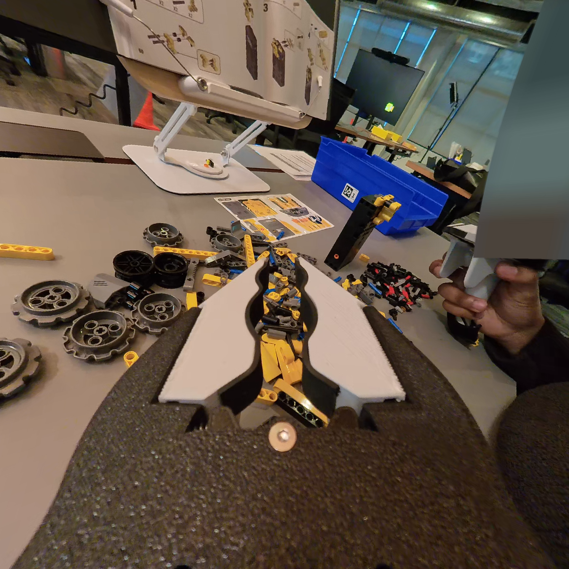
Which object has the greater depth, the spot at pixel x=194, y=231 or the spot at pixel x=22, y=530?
The spot at pixel x=194, y=231
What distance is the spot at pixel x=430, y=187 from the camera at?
~0.61 m
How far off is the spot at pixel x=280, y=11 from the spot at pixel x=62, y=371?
~0.46 m
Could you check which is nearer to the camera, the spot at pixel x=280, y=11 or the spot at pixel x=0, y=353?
The spot at pixel x=0, y=353
